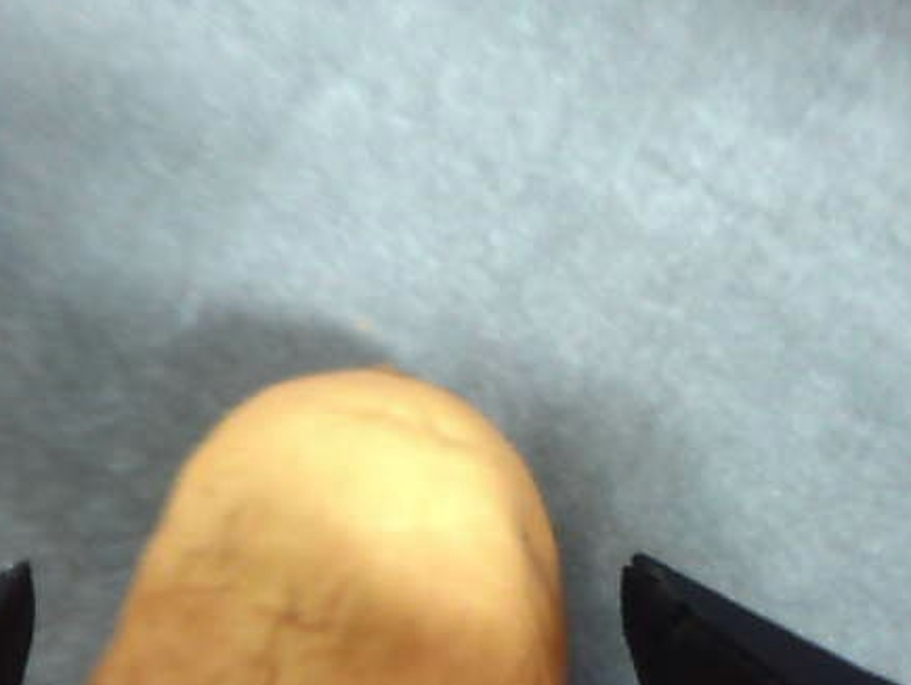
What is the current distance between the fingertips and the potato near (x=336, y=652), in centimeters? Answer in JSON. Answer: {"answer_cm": 2.1}
